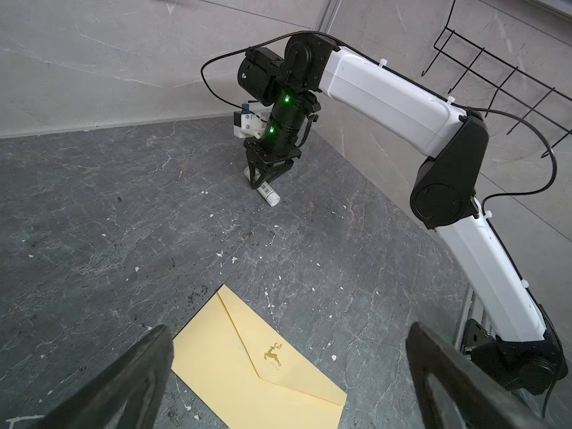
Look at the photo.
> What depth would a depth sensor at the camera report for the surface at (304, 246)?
46.7 cm
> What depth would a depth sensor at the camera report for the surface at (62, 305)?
28.2 cm
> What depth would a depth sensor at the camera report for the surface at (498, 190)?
56.8 cm
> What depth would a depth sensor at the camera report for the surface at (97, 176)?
39.6 cm
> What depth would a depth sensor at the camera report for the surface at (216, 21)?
50.1 cm
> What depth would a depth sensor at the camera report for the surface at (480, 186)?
58.9 cm
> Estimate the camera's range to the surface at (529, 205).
53.9 cm
